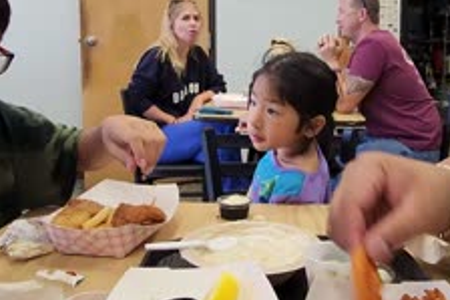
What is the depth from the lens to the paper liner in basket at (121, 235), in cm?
110.6
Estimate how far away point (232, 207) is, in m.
1.325
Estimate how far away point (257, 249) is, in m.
1.093
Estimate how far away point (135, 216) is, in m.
1.180
